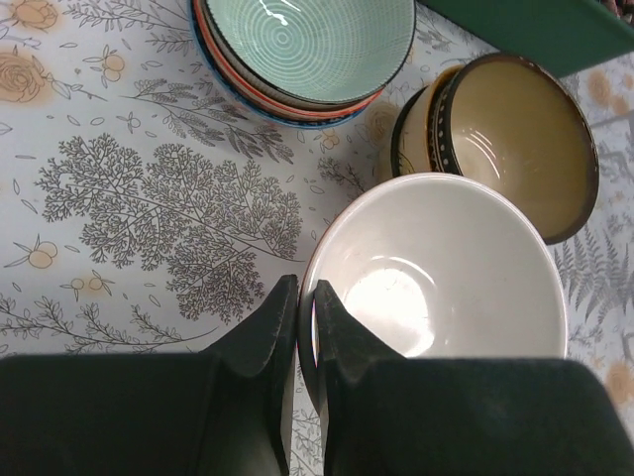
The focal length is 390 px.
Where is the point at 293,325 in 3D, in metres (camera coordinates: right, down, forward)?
(-0.005, 0.026, 0.121)

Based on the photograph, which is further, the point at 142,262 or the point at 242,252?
the point at 242,252

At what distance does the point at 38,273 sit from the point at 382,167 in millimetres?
214

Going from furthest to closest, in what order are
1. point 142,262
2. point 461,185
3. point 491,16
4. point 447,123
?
point 491,16, point 142,262, point 447,123, point 461,185

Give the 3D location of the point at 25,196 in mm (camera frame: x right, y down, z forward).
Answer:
(-153, -24, 207)

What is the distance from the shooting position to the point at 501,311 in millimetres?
180

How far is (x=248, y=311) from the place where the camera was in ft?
0.823

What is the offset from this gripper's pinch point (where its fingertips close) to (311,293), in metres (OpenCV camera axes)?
(0.002, 0.000, -0.016)

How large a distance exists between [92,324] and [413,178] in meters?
0.188

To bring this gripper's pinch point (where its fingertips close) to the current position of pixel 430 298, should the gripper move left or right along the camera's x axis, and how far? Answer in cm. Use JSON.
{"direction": "right", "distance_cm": 6.2}

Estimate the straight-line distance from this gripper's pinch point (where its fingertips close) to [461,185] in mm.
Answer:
74

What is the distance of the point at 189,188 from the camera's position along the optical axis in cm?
24.1

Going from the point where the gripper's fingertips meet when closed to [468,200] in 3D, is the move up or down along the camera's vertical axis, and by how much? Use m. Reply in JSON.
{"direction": "up", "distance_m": 0.035}

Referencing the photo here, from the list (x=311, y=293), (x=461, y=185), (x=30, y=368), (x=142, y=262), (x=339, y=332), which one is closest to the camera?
(x=30, y=368)

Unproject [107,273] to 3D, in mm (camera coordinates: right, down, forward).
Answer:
(-115, 18, 220)

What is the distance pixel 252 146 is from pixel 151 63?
78 mm

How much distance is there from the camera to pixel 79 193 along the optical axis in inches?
8.53

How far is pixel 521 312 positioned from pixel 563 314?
0.67 inches

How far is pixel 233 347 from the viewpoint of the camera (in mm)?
82

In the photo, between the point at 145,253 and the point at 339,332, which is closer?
the point at 339,332

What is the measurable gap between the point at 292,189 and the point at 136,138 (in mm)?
102

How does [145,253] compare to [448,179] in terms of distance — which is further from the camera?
[145,253]

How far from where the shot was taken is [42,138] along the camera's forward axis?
211 millimetres

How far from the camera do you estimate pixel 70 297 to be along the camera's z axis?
21.2 centimetres

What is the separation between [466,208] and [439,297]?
52mm

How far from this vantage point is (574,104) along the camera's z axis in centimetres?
23.4

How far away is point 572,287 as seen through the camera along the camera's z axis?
1.240 ft
